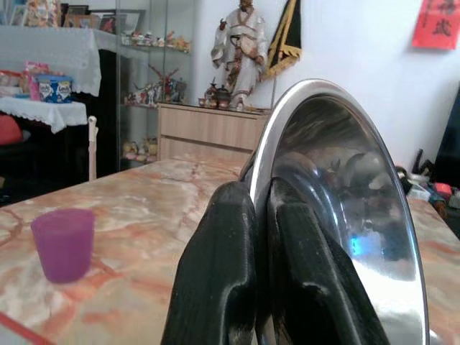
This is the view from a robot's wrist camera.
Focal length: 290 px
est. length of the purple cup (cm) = 10
